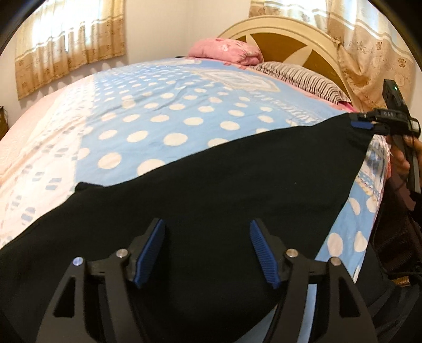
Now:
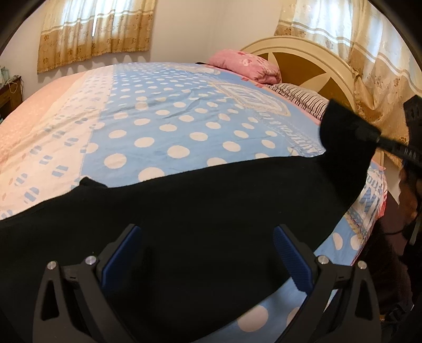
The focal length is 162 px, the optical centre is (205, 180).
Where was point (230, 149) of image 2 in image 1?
[229, 128]
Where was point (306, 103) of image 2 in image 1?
[293, 78]
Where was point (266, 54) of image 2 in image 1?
[244, 37]
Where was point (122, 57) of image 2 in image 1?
[100, 65]
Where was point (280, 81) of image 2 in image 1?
[262, 60]
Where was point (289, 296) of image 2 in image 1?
hidden
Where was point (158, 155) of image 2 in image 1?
[155, 146]
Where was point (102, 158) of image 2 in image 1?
[95, 161]
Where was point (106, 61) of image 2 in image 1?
[84, 72]
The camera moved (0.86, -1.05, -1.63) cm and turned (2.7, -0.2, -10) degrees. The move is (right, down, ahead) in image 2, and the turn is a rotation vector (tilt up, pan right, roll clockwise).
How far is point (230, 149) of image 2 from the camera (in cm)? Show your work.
In image 1: (229, 128)
Lens distortion: small
With the camera's turn undone = (229, 128) rotated by (-2.7, 0.2, 10) degrees = (237, 141)
Parallax in y = 141 - 149 = -8 px, too small to triangulate
Depth by eye ~ 25.6 cm
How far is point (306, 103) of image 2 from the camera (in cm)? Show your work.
In image 1: (293, 78)
Lens distortion: too large to triangulate
Depth by eye ~ 71.7 cm
